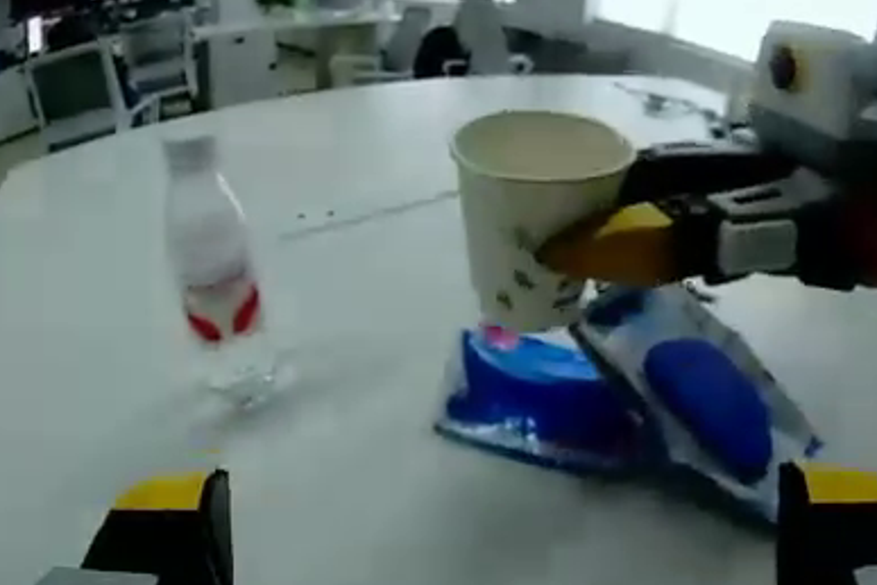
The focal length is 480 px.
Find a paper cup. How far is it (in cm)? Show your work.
Position in the image: (511, 146)
Edge pixels: (542, 112), (542, 329)
Apparent span = 329 - 112 = 217 px
Actual span ~ 9.6 cm
Distance = focal length * actual span / apparent span = 480 * 9.6 / 217 = 21.2 cm
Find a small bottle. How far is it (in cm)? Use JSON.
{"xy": [207, 241], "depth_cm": 21.1}
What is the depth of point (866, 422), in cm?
30.7
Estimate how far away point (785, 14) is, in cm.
181.9
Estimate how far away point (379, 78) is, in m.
2.243
